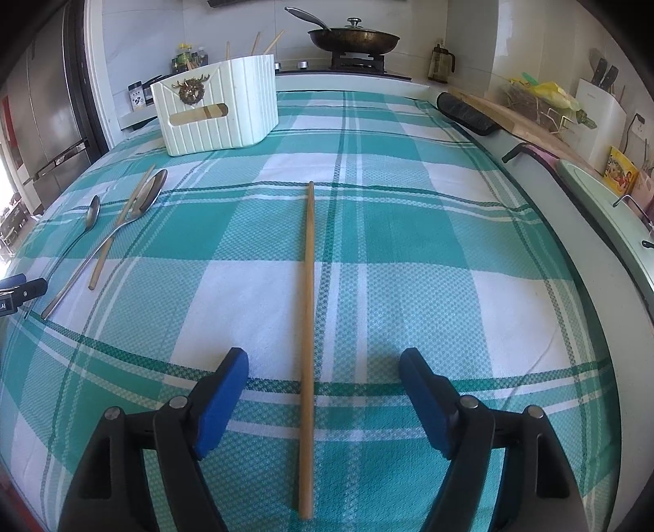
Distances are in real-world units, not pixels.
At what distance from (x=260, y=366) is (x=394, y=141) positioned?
316mm

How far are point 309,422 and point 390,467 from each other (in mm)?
42

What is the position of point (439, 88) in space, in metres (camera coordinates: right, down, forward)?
(0.314, -0.524, 0.470)

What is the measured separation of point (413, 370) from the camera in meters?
0.095

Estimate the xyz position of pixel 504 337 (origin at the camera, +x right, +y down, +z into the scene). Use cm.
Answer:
(11.0, 3.2, 12.0)

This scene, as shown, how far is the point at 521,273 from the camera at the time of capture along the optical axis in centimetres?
14.8

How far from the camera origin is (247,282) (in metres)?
0.147

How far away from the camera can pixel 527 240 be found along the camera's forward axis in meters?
0.169

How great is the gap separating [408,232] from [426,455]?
0.145m

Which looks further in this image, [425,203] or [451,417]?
[425,203]

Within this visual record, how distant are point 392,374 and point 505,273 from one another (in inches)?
4.66

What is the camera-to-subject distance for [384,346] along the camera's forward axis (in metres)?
0.123

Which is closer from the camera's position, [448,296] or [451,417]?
[451,417]

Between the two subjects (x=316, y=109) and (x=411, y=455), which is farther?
(x=316, y=109)

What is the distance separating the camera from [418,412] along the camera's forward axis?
8.6 cm

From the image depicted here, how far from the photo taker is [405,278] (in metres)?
0.148

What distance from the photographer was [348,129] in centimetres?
31.8
